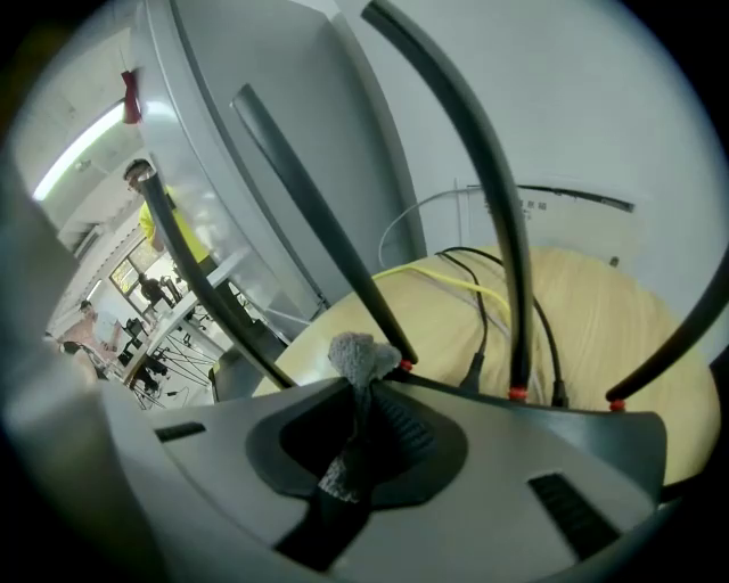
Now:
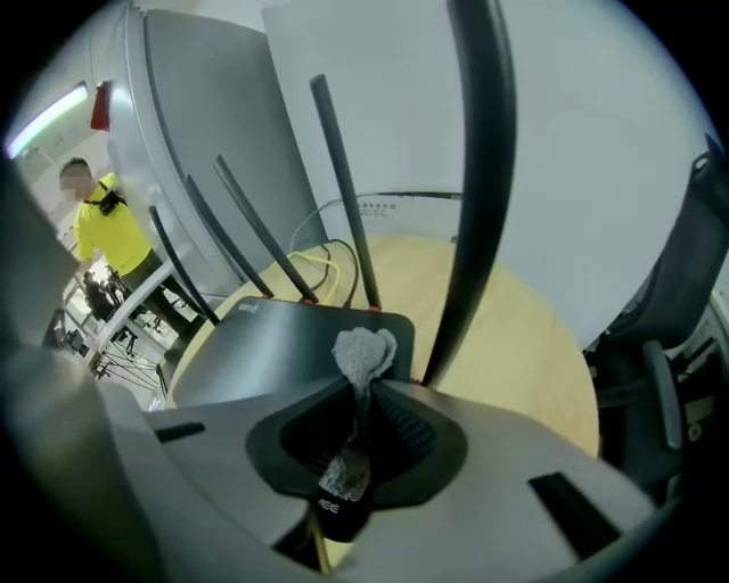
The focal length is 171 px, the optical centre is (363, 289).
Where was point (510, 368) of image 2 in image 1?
out of view
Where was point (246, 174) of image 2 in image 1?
[320, 159]
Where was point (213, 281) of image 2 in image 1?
[282, 300]
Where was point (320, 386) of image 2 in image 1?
on the gripper
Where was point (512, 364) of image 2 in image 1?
out of view
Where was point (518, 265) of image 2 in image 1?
out of view
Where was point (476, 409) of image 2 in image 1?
on the gripper
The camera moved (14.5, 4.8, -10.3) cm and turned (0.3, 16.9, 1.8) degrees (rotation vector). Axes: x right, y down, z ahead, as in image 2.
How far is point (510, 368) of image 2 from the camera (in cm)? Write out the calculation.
Match in image 1: out of view, so can't triangulate
Depth ≈ 13.2 cm
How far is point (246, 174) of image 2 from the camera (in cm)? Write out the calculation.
Match in image 1: (320, 159)
Lens distortion: too large to triangulate
Depth ≈ 38.3 cm
